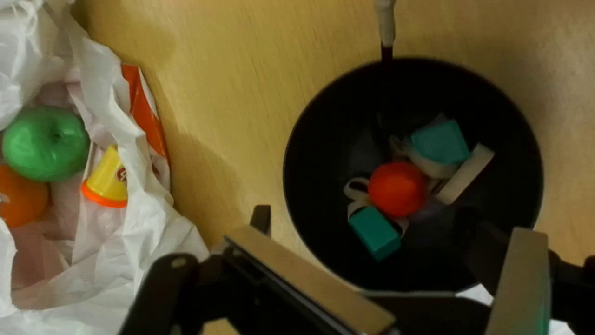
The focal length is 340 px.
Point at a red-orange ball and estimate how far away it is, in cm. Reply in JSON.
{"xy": [397, 188], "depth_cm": 26.8}
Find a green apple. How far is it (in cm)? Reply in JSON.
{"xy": [44, 144], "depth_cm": 34.2}
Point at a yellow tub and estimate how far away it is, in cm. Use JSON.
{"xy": [109, 179], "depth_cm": 34.8}
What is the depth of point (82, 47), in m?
0.358
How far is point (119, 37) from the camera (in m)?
0.377
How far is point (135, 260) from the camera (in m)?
0.291
